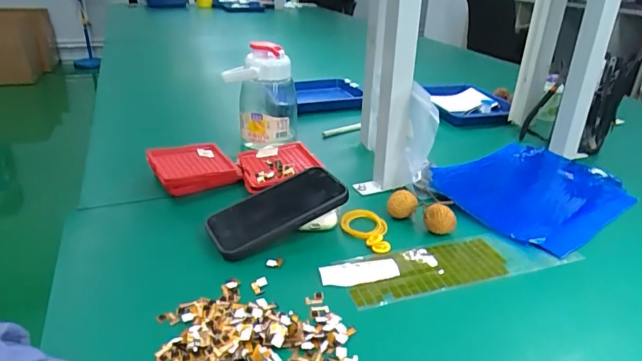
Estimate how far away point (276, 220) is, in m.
0.512
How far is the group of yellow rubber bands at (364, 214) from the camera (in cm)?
54.5
